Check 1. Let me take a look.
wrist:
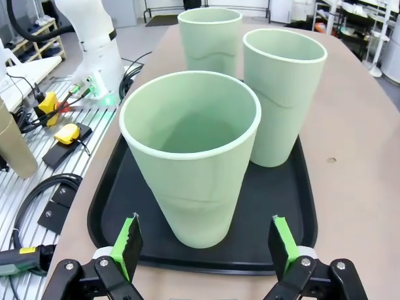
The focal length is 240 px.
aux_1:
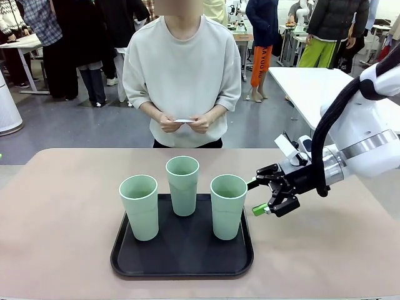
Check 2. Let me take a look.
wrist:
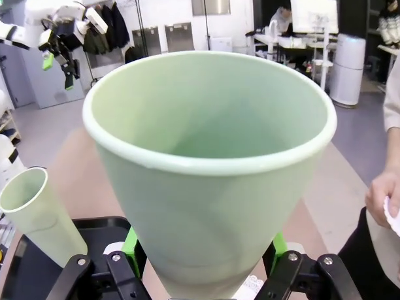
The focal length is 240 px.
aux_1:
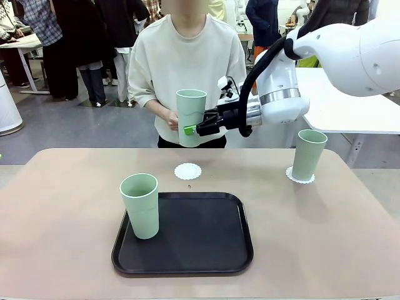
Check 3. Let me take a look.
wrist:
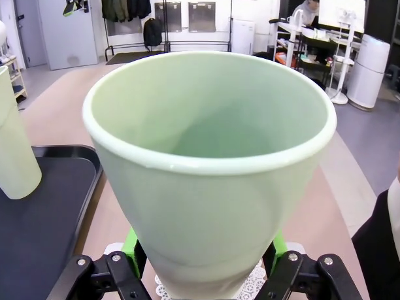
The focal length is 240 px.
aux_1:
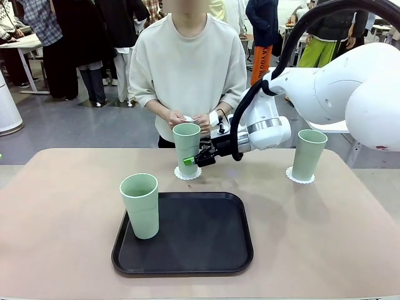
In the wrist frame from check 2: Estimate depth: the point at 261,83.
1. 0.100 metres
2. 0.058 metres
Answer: 1. 0.100 metres
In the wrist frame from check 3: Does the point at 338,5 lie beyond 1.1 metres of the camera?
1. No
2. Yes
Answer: 2. Yes
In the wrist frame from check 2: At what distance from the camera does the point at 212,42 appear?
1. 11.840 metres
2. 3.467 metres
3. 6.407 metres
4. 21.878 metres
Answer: 2. 3.467 metres
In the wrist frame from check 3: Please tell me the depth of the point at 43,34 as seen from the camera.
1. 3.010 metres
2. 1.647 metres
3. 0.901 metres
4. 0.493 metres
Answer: 1. 3.010 metres
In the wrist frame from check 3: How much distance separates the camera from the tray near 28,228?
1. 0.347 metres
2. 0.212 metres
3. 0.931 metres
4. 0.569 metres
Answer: 2. 0.212 metres
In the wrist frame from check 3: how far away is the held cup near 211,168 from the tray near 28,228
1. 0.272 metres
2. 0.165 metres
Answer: 1. 0.272 metres
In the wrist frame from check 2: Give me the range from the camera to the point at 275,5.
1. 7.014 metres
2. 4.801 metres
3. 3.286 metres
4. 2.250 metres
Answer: 3. 3.286 metres
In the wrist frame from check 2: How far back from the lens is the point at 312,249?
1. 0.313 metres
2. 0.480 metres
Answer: 1. 0.313 metres
